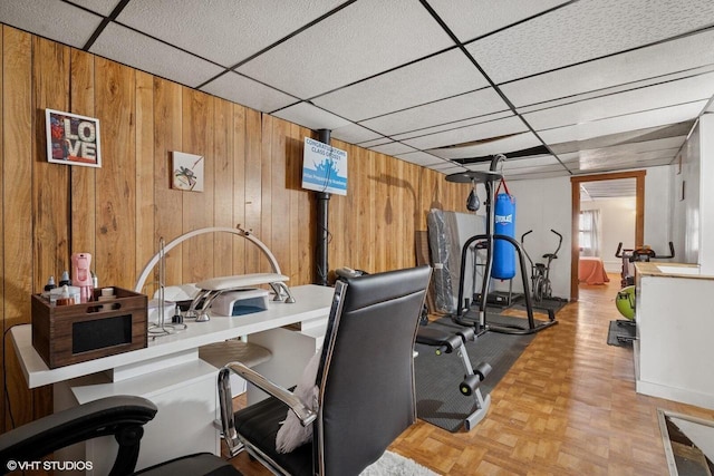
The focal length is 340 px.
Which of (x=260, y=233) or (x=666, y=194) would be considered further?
(x=666, y=194)

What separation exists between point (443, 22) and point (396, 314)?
144 centimetres

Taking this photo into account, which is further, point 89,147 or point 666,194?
point 666,194

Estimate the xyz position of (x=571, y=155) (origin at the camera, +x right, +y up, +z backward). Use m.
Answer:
(2.86, 1.10, -4.52)

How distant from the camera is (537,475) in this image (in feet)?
5.53

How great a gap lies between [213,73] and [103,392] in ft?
6.17

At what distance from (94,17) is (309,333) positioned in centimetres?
188

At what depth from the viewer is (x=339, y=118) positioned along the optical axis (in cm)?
306

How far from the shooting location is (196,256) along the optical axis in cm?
246

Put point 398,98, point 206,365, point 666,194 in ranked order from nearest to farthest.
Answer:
point 206,365
point 398,98
point 666,194

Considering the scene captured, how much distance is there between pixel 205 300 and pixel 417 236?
3691 millimetres

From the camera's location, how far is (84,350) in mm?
1187

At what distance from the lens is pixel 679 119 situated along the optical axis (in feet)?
10.1

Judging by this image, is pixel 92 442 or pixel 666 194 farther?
pixel 666 194

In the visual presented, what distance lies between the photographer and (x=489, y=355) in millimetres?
3359

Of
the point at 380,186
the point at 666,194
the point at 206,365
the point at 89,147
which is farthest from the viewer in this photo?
the point at 666,194

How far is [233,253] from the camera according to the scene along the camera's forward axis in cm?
268

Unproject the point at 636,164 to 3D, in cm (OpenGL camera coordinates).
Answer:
(420, 111, -511)

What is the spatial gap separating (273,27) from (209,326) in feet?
4.93

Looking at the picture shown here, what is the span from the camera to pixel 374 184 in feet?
13.8

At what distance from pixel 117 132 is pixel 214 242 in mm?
920

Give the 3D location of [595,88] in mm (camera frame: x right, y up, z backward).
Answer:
(1688, 1059, -2408)

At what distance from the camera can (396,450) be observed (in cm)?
188
